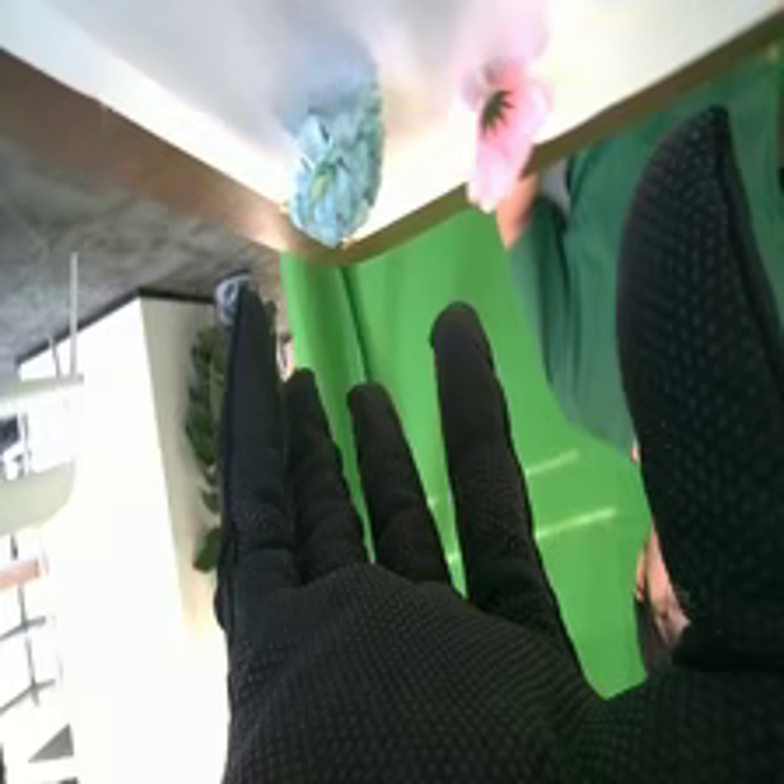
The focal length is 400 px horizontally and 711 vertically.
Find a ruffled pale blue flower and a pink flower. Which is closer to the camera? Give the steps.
Ruffled pale blue flower: at (341, 141), depth ≈ 15.1 cm
Pink flower: at (512, 106), depth ≈ 17.9 cm
Compare the depths: 15.1 < 17.9
Closer: ruffled pale blue flower
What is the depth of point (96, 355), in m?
2.60
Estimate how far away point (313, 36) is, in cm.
13.6
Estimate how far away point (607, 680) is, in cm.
121.5
